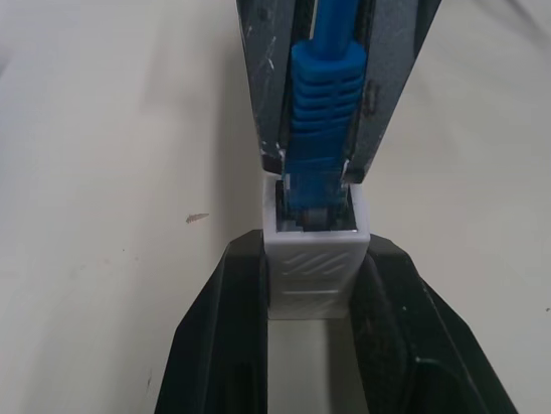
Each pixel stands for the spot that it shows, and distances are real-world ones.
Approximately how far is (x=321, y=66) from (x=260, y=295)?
38 millimetres

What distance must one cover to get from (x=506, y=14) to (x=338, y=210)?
17.9cm

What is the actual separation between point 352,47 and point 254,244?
0.042 m

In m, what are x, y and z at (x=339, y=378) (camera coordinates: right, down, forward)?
(0.014, 0.038, 0.088)

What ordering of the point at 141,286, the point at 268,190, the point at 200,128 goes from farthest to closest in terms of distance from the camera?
the point at 200,128
the point at 141,286
the point at 268,190

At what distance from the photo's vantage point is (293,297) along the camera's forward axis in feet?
0.293

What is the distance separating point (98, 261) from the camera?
0.362ft

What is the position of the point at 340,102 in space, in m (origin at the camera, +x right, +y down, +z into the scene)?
(0.010, -0.017, 0.063)

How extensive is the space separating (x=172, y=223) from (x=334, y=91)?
7.3 centimetres

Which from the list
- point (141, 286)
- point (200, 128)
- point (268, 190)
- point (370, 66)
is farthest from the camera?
point (200, 128)

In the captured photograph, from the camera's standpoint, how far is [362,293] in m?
0.079

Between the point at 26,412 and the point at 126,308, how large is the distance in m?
0.030

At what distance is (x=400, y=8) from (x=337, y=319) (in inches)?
2.67

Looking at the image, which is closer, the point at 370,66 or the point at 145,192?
the point at 370,66

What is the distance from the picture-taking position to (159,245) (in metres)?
0.113

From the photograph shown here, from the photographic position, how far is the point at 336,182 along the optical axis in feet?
0.241

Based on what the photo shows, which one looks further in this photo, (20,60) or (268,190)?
(20,60)

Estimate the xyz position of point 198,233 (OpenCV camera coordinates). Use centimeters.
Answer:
(-2.2, 0.8, 11.5)

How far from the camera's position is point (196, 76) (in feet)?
0.532

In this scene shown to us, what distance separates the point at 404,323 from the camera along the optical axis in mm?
63

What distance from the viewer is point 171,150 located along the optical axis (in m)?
0.137

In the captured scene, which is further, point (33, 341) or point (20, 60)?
point (20, 60)

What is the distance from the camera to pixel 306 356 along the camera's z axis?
0.296ft
